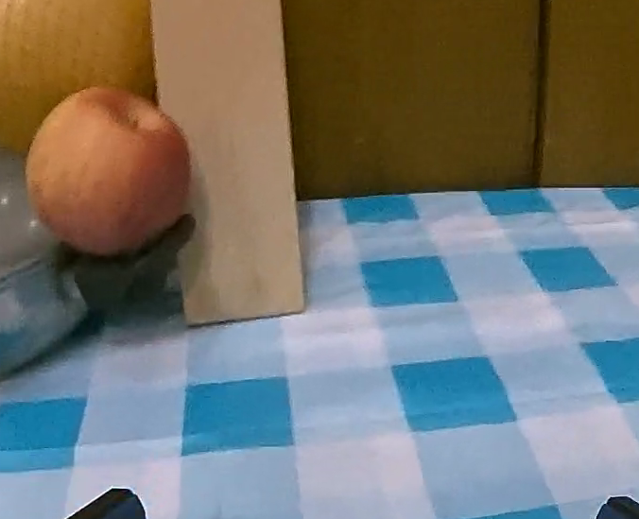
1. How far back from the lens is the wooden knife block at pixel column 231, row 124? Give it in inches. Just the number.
15.1
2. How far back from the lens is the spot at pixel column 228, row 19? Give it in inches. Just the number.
14.4
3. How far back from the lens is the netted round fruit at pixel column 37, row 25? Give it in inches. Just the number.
13.7
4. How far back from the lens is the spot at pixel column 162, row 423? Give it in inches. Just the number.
13.9
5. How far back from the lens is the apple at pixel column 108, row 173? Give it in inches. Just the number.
12.2
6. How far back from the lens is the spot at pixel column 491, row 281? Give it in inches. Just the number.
17.7
